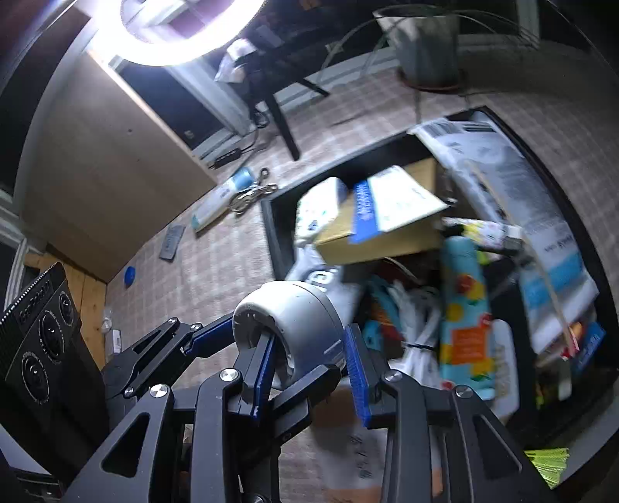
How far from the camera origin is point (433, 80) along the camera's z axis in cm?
26.8

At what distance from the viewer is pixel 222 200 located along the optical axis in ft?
1.219

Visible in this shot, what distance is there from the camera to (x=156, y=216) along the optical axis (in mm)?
455

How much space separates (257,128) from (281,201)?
27.5cm

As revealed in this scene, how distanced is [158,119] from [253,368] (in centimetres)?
44.3

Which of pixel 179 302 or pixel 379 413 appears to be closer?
pixel 379 413

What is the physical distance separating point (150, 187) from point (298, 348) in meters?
0.482

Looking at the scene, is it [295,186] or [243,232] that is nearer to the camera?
[295,186]

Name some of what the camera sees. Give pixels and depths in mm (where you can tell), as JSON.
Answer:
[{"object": "metal clip", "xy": [251, 195], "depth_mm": 356}, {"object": "board", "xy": [96, 166]}, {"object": "tube", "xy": [220, 201], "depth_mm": 373}, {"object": "blue cap", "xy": [129, 276], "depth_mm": 490}, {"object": "grey-white dome", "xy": [293, 320]}, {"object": "grey flat pouch", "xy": [172, 242], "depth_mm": 439}]

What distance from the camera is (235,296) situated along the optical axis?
0.321 metres

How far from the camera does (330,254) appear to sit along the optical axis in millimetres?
176

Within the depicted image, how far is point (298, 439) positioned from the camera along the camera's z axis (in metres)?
0.219

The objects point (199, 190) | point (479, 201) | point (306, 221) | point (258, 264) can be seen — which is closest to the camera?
point (479, 201)

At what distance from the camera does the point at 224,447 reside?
43 millimetres

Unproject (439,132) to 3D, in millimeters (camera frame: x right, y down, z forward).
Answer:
(136, -136, 194)

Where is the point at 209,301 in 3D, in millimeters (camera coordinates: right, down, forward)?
(-154, 60, 341)

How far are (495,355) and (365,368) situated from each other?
0.102 meters

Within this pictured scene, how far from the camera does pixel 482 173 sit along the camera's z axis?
162mm
